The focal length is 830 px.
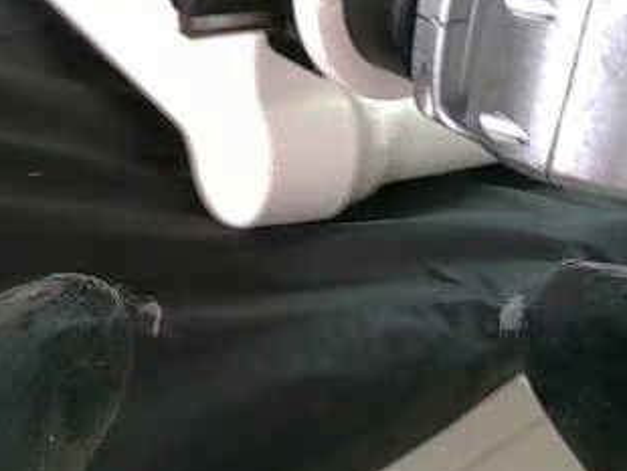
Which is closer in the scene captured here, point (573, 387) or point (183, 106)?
point (573, 387)

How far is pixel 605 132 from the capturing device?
17.0cm

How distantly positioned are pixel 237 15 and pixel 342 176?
8.7 cm

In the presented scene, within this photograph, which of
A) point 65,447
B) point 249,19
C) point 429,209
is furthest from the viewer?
point 429,209

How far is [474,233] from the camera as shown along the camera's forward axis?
311 millimetres

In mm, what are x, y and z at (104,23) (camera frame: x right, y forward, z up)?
(-95, 371, 96)

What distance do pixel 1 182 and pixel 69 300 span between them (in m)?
0.225

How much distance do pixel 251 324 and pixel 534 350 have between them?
15.4 cm

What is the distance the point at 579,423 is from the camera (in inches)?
3.52

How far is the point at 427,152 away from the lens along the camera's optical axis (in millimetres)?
323

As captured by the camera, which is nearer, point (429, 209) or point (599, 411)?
point (599, 411)

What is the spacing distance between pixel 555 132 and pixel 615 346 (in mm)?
100

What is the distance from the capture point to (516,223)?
1.057 feet

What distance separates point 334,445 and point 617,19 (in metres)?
0.135

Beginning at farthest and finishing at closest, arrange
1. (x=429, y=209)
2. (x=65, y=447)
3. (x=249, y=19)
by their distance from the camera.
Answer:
(x=429, y=209) → (x=249, y=19) → (x=65, y=447)

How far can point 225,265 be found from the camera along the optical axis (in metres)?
0.271

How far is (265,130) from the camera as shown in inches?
11.27

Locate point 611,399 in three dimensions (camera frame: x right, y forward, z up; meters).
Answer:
(0.030, 0.083, -0.016)

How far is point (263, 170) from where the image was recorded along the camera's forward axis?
11.34 inches

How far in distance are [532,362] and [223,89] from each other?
0.211 metres

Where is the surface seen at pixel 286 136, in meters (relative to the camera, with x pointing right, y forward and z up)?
(-0.010, 0.288, 0.035)

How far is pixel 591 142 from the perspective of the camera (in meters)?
0.172

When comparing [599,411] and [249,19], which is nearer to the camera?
[599,411]
